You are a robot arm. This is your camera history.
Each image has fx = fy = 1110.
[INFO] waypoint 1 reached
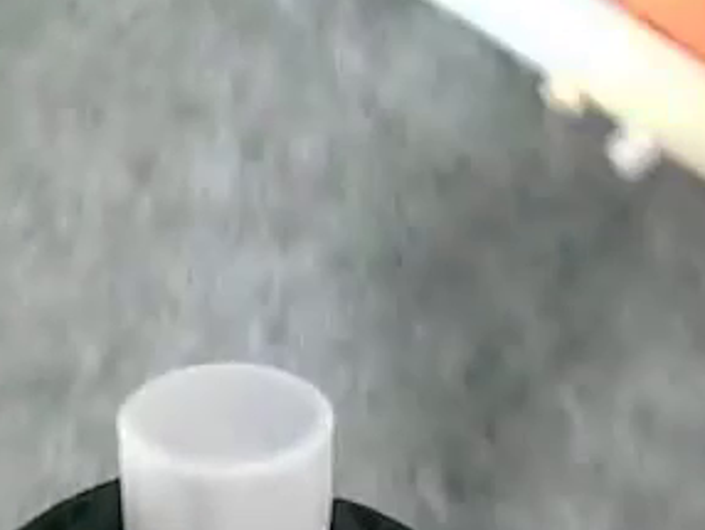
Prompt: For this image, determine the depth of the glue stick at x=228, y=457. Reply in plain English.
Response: Relative to the camera, the glue stick at x=228, y=457 sits at a depth of 10.8cm.

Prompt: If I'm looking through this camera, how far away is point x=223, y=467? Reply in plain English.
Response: The camera is separated from point x=223, y=467 by 10.7cm.

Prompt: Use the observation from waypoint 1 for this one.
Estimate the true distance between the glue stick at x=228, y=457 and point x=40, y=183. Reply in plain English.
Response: As the crow flies, the glue stick at x=228, y=457 to point x=40, y=183 is 6.6cm.

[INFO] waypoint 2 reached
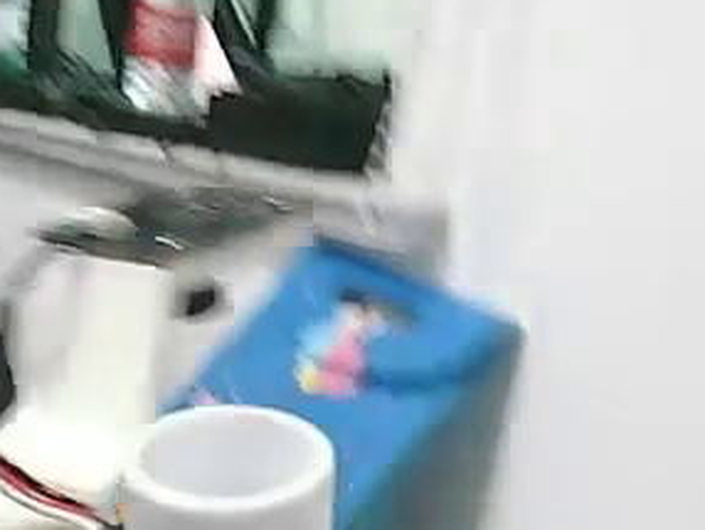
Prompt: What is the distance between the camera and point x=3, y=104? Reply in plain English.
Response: The distance between the lens and point x=3, y=104 is 148.1cm.

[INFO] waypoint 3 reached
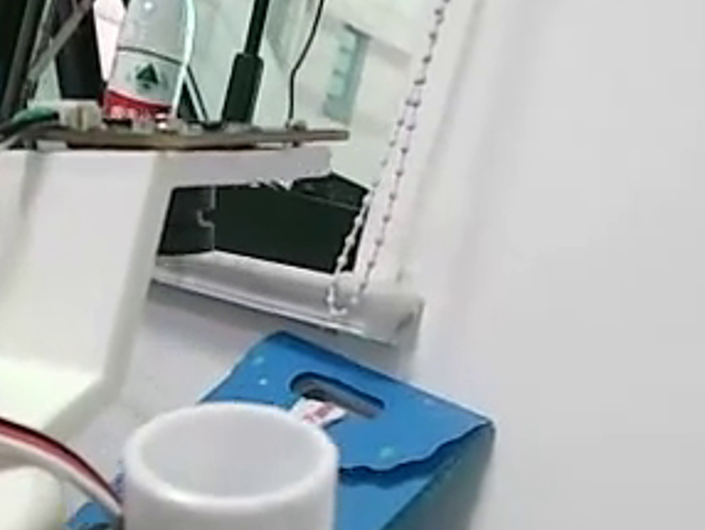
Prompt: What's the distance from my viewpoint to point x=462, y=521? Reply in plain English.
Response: The camera sees point x=462, y=521 at a depth of 59.6cm.

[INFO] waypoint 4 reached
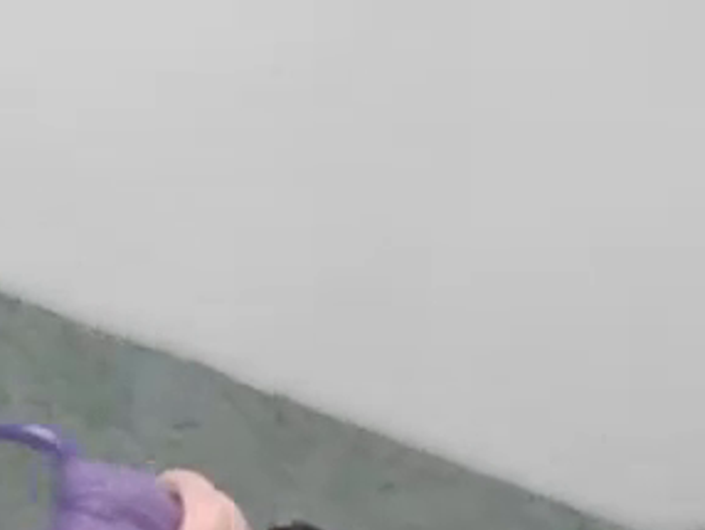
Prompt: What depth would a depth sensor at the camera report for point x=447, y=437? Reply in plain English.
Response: The distance from the camera to point x=447, y=437 is 52.5cm.

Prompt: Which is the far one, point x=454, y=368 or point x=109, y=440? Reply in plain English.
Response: Checking point x=454, y=368 against point x=109, y=440, the farther from the camera turns out to be point x=454, y=368.

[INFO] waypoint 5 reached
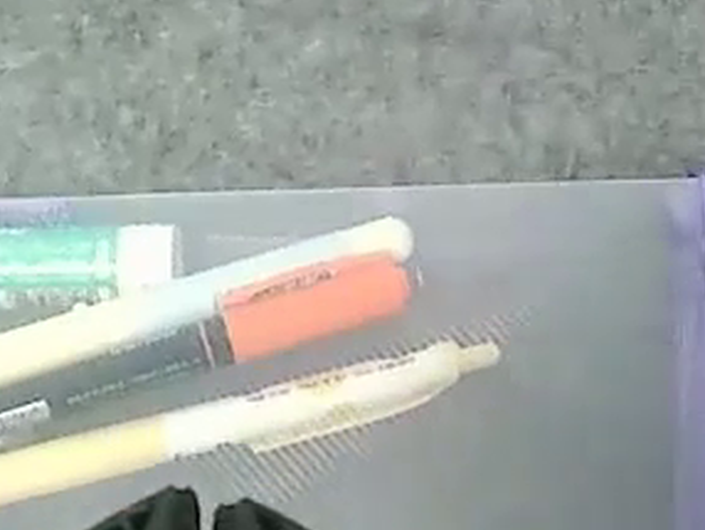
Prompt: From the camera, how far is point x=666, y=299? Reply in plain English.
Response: Along the camera's viewing axis, point x=666, y=299 is 26.4cm out.

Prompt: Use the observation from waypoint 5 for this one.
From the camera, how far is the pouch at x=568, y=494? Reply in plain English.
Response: Judging by eye, the pouch at x=568, y=494 is 24.5cm from the camera.

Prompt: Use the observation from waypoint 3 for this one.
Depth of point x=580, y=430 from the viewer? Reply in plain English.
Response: The scene depth at point x=580, y=430 is 55.4cm.

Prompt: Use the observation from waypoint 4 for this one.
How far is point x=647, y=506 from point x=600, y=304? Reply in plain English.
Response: Measured in 3D, the distance from point x=647, y=506 to point x=600, y=304 is 13.6cm.

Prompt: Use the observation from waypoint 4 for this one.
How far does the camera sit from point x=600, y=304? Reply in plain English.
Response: The camera sees point x=600, y=304 at a depth of 48.9cm.

